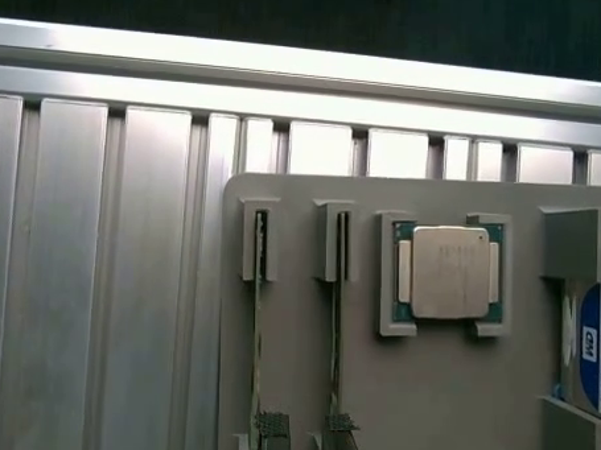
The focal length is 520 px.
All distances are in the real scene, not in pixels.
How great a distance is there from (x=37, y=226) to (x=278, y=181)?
0.379ft

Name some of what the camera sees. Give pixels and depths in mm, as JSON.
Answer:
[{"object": "processor", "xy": [448, 272], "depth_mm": 244}, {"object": "inner ram stick", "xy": [337, 355], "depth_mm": 235}, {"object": "outer ram stick", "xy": [259, 355], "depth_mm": 238}]

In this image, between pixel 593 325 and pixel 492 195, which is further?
pixel 492 195

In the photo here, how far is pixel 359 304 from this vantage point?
0.822 feet

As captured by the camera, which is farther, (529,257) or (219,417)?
(529,257)

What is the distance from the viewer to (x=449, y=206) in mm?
261

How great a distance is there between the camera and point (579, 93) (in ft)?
0.923

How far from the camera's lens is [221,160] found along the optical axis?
252 mm

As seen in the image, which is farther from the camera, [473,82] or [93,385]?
[473,82]

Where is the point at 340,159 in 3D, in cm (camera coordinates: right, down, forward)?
(1.9, -3.3, 26.0)

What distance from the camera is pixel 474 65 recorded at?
1.177 m

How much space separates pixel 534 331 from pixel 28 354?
246 millimetres

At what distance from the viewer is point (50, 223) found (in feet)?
0.789

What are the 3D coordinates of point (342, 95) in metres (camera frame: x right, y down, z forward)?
(0.021, -0.065, 0.264)

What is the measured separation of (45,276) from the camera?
0.786ft

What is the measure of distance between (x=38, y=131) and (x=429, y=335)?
0.212 metres

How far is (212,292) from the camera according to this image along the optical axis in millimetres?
249

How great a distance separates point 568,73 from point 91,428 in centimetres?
128.5
